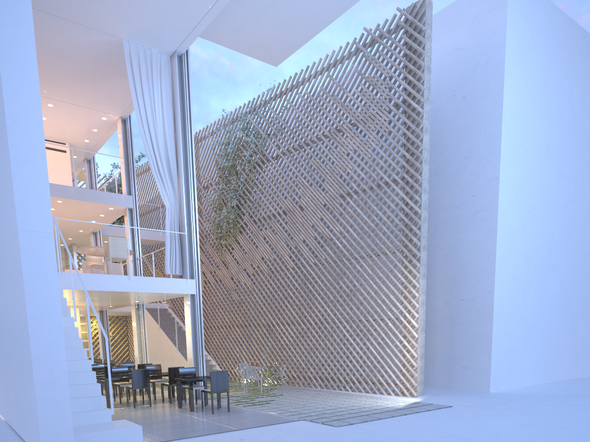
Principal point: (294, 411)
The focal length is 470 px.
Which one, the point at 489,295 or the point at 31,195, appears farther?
the point at 489,295

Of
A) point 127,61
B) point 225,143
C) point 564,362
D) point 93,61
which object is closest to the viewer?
point 127,61

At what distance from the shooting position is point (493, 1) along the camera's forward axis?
527 centimetres

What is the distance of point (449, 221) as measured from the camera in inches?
236

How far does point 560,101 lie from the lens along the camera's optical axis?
6.04m

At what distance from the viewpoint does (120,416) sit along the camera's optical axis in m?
4.57

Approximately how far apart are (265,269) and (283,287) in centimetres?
43

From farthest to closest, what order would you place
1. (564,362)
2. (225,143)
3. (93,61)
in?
(225,143)
(564,362)
(93,61)

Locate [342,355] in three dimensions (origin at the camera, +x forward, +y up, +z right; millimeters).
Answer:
(6204, 726, 622)

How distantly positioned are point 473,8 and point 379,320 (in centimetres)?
370

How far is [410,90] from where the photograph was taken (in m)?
5.05

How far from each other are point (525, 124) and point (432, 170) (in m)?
1.12

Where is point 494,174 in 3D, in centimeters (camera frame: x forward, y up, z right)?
(548, 274, 231)

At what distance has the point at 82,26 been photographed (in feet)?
15.0

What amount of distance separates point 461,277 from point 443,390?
144 centimetres

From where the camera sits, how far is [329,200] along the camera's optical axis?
603 centimetres

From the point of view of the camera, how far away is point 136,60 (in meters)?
4.89

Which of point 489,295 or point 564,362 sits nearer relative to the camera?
point 489,295

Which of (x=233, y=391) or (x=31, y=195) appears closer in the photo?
(x=31, y=195)

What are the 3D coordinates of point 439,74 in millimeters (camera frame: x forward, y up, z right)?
(5881, 4184, 1798)

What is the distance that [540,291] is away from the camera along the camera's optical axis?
6.29 meters

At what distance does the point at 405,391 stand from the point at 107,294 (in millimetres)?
3575

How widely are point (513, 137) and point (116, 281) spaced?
4791 millimetres
